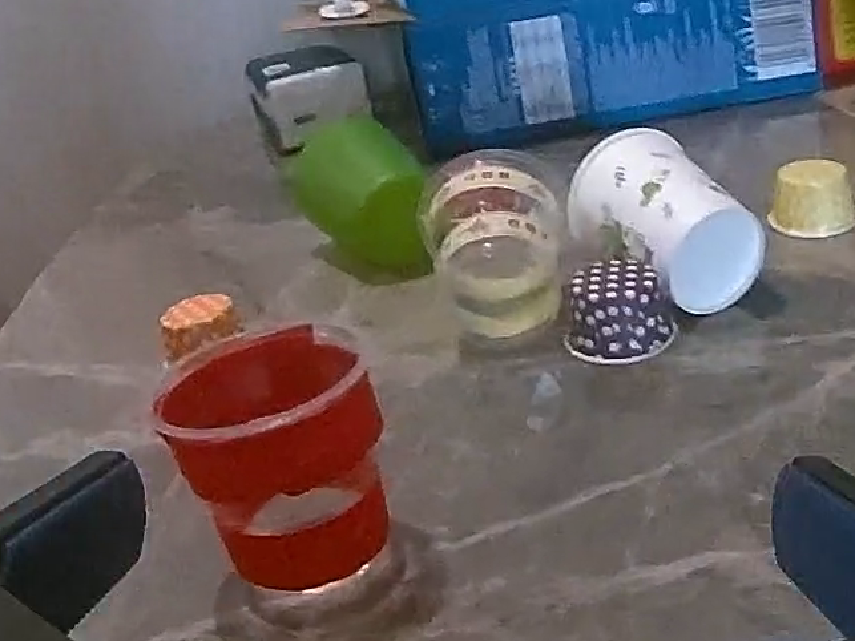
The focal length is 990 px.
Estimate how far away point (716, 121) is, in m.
0.680
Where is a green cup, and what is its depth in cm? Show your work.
Position in the image: (357, 184)
Opposite edges: (334, 242), (411, 155)
Size in the image = sqrt((411 - 334)**2 + (242 - 155)**2) = 116 px
True size ~ 6.4 cm
Depth = focal length * true size / size in the image = 990 * 6.4 / 116 = 54.6 cm
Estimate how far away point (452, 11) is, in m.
0.674
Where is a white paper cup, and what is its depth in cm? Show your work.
Position in the image: (645, 196)
Opposite edges: (584, 162), (757, 277)
Size in the image = sqrt((757 - 584)**2 + (277 - 162)**2) = 208 px
True size ~ 9.6 cm
Depth = focal length * true size / size in the image = 990 * 9.6 / 208 = 45.7 cm
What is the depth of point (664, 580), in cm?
28.1
